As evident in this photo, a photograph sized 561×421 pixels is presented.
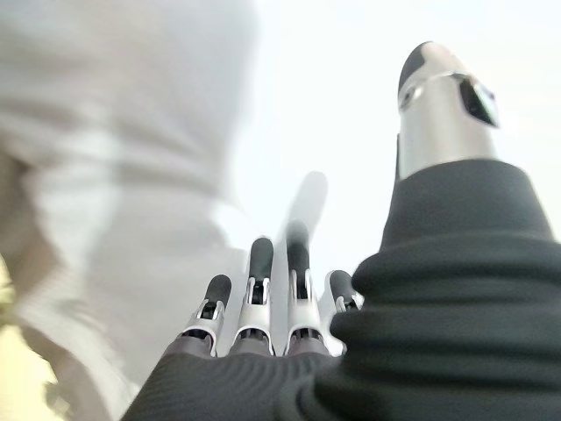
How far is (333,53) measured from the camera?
15.3 centimetres

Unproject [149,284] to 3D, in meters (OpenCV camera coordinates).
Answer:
(-0.069, 0.036, 0.141)

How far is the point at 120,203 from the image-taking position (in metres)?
0.138

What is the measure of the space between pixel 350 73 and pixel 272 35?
0.162 ft

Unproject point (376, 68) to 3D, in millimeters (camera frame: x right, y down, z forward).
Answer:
(54, -83, 153)

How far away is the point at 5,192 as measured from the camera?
0.132m

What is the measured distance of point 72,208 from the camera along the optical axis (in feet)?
0.441

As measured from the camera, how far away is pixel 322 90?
15.1cm

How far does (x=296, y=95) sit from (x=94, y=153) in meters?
0.111

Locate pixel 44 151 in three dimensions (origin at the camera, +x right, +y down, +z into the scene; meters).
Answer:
(-0.118, -0.032, 0.133)

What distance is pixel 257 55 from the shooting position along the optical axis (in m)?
0.154

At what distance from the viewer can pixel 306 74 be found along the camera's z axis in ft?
0.499

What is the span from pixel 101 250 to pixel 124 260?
0.013m

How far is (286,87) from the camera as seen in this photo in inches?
6.00

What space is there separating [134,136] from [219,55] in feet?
0.220

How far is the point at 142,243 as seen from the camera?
139mm

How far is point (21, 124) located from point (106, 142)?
41 millimetres

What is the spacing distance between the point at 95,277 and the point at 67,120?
0.265 feet
